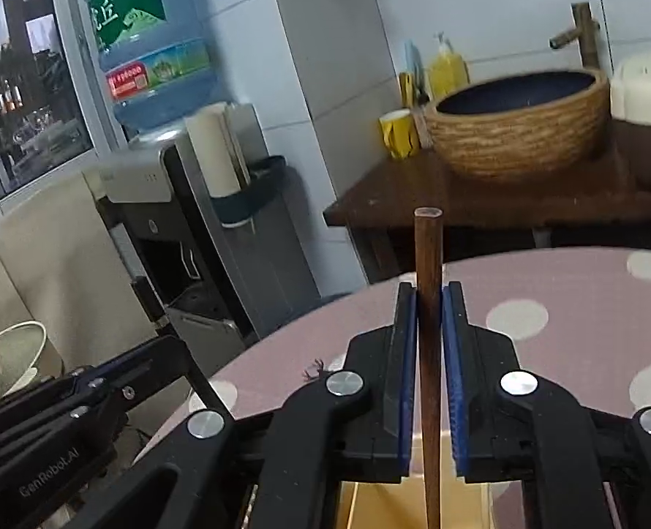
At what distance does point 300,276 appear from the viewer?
46.25 inches

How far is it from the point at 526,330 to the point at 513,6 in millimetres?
845

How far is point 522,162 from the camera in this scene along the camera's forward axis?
694mm

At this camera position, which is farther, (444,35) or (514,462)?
(444,35)

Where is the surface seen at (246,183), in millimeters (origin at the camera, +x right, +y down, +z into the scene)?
(-161, -156, 881)

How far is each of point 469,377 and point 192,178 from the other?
0.866 meters

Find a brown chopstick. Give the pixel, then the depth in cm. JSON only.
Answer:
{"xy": [429, 331], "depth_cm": 12.1}

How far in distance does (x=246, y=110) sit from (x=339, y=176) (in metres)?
0.268

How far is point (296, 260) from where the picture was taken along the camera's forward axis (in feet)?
3.799

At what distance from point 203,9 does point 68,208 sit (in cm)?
57.9

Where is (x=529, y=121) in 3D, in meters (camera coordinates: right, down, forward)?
(0.325, -0.226, 0.641)

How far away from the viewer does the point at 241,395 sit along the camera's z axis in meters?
0.532

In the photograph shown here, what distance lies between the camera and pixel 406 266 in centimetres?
97.3

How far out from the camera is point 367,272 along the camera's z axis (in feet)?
3.593

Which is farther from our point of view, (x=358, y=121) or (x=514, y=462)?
(x=358, y=121)

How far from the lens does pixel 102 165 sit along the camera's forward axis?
989mm

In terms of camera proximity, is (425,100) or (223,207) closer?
(223,207)

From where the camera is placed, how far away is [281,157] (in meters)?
0.980
